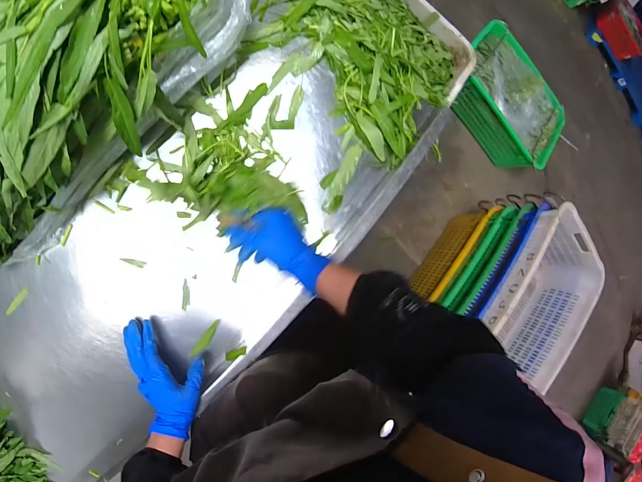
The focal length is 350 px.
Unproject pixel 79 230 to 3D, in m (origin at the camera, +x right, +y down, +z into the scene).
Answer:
(-0.371, -0.009, 0.441)

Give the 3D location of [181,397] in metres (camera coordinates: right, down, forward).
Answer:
(-0.189, 0.230, 0.430)

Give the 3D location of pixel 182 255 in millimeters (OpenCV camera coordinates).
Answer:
(-204, 24, 483)

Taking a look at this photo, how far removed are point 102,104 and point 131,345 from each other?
1.107 ft

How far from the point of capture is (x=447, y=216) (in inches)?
57.89

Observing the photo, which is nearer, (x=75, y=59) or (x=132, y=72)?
(x=75, y=59)

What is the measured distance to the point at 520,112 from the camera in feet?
4.118

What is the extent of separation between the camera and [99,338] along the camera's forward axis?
45.8 centimetres

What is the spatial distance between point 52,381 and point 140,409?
6.70 inches

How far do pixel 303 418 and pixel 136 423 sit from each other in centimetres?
40.1

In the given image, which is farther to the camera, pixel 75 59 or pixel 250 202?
pixel 250 202

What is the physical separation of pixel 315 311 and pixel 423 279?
3.038 feet

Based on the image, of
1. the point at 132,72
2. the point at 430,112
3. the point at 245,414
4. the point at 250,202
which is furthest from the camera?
the point at 430,112

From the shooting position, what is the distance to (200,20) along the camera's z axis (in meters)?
0.337

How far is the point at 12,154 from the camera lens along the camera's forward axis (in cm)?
24.3

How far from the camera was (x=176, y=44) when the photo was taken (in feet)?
1.099

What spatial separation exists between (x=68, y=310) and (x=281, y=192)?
399mm

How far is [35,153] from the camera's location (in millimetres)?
263

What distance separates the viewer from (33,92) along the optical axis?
0.225 meters

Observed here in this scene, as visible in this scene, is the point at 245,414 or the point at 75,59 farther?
the point at 245,414

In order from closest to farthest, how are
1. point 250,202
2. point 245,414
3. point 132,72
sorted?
1. point 132,72
2. point 245,414
3. point 250,202

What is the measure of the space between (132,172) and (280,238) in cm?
24.5

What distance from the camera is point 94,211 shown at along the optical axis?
0.444 meters
